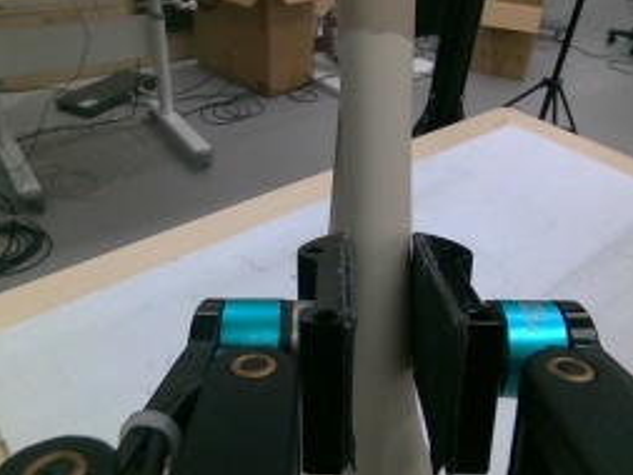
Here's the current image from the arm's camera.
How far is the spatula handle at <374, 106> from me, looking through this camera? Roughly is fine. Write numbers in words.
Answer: Nine centimetres
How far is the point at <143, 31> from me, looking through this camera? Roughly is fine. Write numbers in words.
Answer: Two hundred one centimetres
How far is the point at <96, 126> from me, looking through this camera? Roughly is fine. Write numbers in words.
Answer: Two hundred seventeen centimetres
